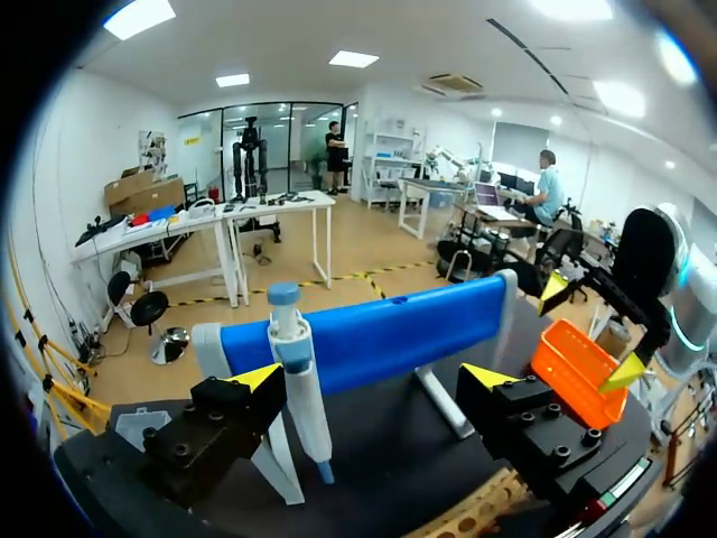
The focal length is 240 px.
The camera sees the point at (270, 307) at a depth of 1.7 m.
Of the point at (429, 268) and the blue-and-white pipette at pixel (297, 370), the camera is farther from the point at (429, 268).
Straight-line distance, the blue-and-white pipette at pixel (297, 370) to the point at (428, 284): 2.2 m.
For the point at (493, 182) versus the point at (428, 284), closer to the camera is the point at (428, 284).
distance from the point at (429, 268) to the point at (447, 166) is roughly 2.1 m
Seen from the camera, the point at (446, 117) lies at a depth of 4.2 m.
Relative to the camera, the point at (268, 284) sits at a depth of 2.0 m.
